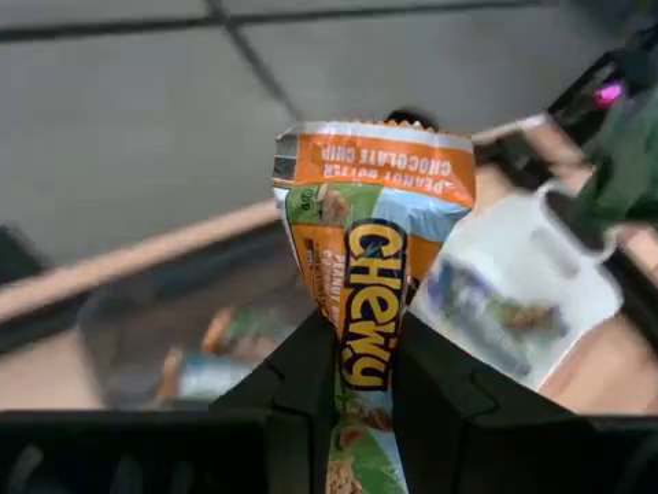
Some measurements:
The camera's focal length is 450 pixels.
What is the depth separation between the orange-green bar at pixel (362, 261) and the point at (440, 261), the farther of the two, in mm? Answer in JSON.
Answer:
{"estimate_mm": 305}
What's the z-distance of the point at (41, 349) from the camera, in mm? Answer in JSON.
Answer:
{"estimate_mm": 279}
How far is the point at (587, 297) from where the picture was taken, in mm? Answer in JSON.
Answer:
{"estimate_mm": 411}
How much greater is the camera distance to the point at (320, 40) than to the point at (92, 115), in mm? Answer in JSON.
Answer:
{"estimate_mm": 571}
